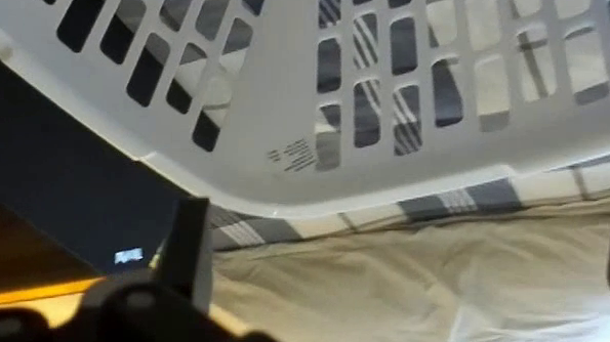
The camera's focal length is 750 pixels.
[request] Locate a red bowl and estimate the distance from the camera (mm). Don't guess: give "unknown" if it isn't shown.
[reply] unknown
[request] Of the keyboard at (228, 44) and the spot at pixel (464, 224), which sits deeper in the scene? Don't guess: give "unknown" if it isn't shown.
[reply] unknown
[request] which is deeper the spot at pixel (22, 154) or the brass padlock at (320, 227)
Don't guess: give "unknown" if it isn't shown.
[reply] unknown
